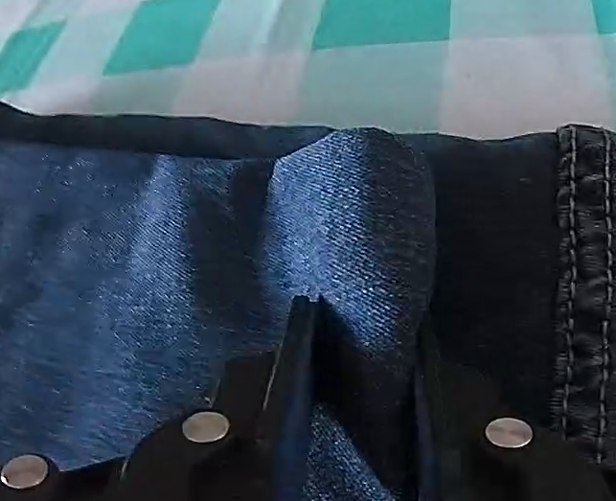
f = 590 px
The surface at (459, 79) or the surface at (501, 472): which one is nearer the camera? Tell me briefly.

The surface at (501, 472) is in front.

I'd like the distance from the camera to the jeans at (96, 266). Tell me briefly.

Approximately 7.1 inches.

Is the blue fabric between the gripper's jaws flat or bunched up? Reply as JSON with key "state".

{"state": "bunched up"}

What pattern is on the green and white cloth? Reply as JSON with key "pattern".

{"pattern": "checkered"}

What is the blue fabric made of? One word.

Denim

